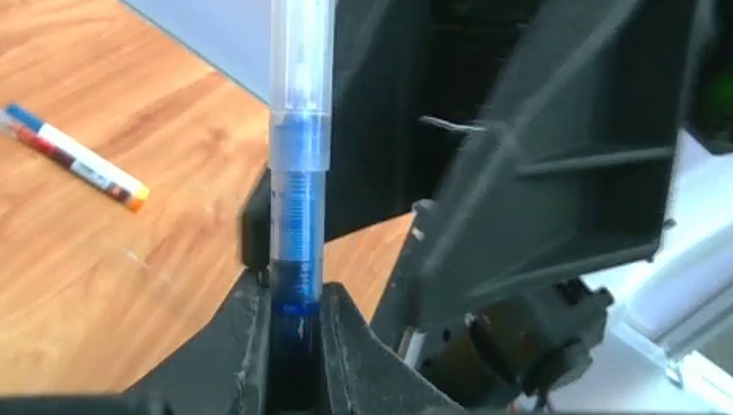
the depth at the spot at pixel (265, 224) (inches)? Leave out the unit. 5.2
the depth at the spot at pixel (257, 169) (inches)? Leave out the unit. 24.3
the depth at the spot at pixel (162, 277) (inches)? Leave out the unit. 18.2
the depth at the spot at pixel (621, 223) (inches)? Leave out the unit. 6.3
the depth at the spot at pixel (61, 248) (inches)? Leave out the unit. 16.9
